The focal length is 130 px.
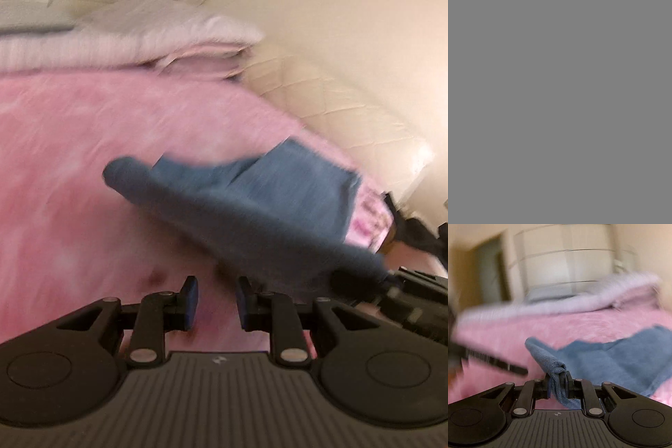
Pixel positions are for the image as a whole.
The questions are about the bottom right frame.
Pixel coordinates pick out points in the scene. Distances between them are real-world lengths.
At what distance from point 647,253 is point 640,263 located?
0.217m

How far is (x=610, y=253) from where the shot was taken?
1837 mm

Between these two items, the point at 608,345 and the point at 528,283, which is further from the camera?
the point at 528,283

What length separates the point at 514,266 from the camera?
1.974 m

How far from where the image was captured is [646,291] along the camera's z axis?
79.3 cm

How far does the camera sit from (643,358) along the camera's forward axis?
213 mm

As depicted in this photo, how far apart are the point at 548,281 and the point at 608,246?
1320 millimetres

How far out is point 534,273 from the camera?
82.80 inches

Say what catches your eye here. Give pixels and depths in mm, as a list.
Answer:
- blue cloth [627, 360]: 219 mm
- wardrobe [566, 267]: 2029 mm
- pink fuzzy bedspread [575, 327]: 573 mm

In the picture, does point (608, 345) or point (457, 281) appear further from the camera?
point (457, 281)

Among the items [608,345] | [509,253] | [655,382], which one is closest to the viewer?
[655,382]

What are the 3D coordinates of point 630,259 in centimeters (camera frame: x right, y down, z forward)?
(100.8, -110.4, 139.8)

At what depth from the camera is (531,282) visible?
2.178 m

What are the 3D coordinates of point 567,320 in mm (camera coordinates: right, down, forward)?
(39, -84, 688)

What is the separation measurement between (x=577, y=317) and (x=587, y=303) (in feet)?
0.633

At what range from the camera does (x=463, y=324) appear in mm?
1085

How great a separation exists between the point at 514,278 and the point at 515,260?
1.171 feet

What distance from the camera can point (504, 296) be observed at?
2.478 meters
